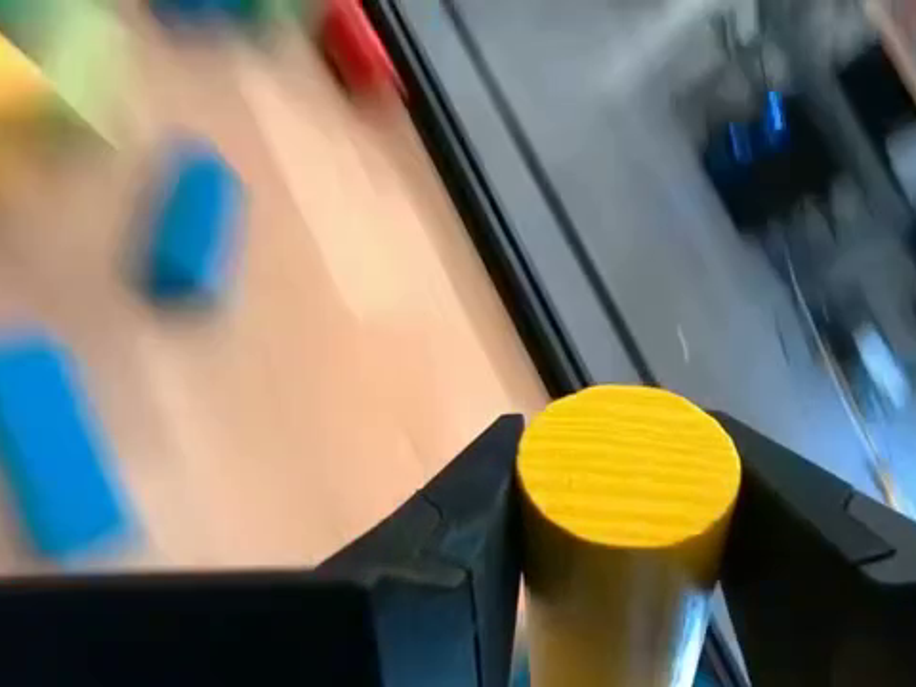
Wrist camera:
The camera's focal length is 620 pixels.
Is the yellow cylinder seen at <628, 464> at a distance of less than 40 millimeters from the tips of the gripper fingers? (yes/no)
Yes.
